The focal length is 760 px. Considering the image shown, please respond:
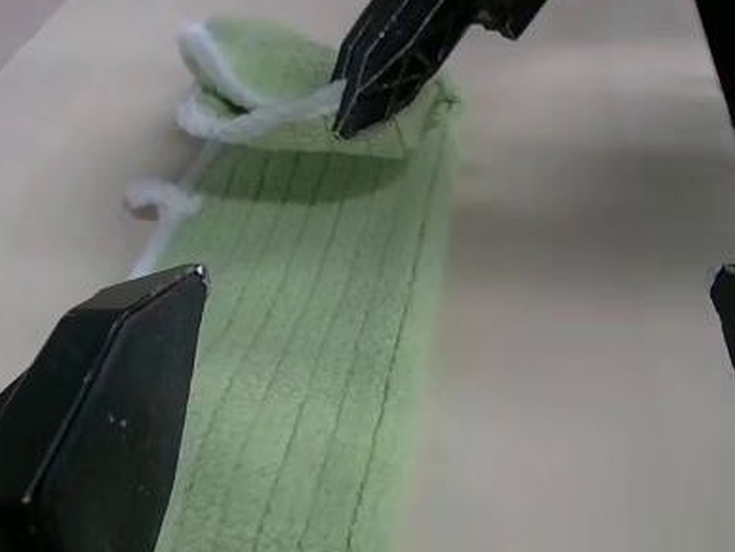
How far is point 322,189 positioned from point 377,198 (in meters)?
0.02

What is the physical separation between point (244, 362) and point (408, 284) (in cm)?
6.5

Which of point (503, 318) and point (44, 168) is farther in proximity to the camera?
point (44, 168)

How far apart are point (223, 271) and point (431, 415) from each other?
0.10 m

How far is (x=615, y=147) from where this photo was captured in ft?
1.07

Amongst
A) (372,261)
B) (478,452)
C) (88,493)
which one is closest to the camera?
(88,493)

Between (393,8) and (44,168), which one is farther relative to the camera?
(44,168)

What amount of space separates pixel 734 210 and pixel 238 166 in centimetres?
20.5

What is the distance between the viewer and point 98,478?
0.07 m

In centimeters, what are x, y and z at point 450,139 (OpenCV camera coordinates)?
(3.7, -6.1, 33.4)

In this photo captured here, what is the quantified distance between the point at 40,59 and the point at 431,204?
246 mm

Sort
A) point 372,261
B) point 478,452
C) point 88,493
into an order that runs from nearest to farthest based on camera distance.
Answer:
point 88,493
point 478,452
point 372,261

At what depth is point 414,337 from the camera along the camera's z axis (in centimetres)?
25.9

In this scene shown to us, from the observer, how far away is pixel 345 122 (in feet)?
0.85

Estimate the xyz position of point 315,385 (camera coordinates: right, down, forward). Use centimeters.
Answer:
(-1.7, 3.6, 24.6)

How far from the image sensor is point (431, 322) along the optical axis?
0.26m

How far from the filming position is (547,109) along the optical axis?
347mm

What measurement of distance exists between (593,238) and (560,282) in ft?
0.09

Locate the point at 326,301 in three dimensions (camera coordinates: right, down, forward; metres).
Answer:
(-0.015, 0.009, 0.271)

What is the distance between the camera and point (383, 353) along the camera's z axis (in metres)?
0.25

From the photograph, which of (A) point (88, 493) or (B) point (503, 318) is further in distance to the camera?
(B) point (503, 318)

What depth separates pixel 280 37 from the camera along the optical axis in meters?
0.32

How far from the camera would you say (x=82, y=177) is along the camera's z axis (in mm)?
331
